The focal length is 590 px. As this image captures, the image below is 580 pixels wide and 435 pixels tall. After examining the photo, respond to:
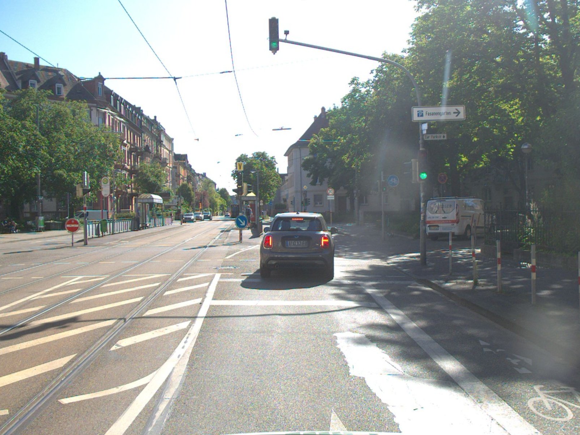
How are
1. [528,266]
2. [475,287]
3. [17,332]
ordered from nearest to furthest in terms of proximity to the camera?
[17,332] < [475,287] < [528,266]

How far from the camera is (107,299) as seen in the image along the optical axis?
1022 cm

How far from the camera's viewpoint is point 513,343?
699cm

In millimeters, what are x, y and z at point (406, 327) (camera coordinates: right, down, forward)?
(1588, 1431, 7963)

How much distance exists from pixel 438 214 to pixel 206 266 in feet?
49.5

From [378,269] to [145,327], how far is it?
8664mm

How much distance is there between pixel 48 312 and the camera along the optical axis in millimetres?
9189

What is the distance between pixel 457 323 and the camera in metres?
8.19

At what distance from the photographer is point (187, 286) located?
11.6m

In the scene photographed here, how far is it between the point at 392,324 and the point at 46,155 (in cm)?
4461

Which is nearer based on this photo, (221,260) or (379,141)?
(221,260)

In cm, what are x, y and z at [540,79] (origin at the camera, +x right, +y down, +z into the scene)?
(1009, -529, 2337)

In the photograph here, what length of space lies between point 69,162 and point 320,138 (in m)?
31.6

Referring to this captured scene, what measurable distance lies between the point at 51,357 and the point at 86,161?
55.1 metres

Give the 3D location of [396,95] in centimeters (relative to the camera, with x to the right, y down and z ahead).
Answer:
(613, -673, 3358)

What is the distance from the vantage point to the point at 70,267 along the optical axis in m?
16.7

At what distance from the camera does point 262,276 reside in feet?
43.0

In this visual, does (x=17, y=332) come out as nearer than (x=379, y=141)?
Yes

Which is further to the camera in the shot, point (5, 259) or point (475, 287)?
point (5, 259)

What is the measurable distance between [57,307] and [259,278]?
15.4ft

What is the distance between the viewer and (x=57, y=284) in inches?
503

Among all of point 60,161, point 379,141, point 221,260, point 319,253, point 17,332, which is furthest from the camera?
point 60,161

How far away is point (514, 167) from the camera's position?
5729 centimetres
